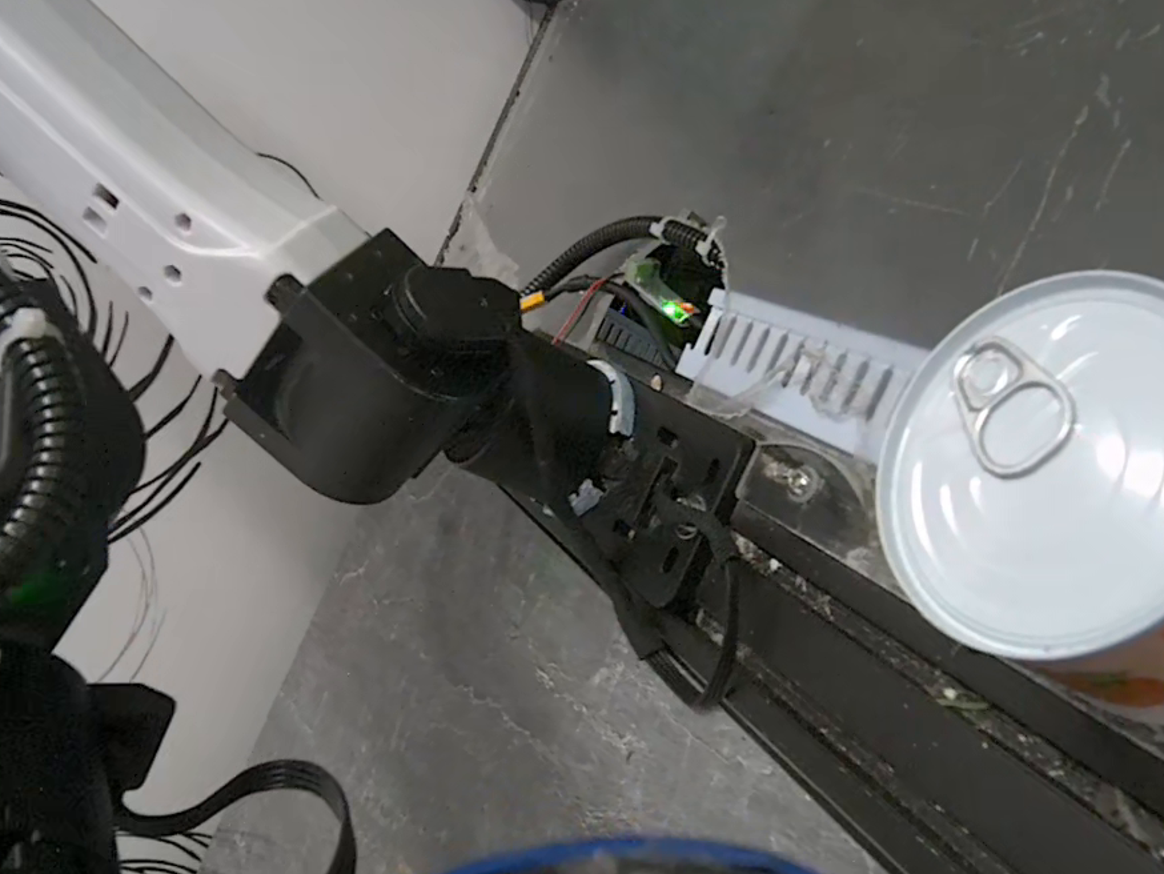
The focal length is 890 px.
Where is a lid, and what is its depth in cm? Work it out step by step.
Pixel: (1071, 454)
Edges: (1002, 655), (1131, 275)
Size in pixels = sqrt((1131 - 1002)^2 + (655 - 275)^2) = 401 px
True size: about 7.5 cm
Distance from the camera = focal length * true size / size in pixels = 890 * 7.5 / 401 = 16.6 cm
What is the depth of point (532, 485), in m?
0.389
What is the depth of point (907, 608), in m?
0.267
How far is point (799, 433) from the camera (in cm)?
32.5
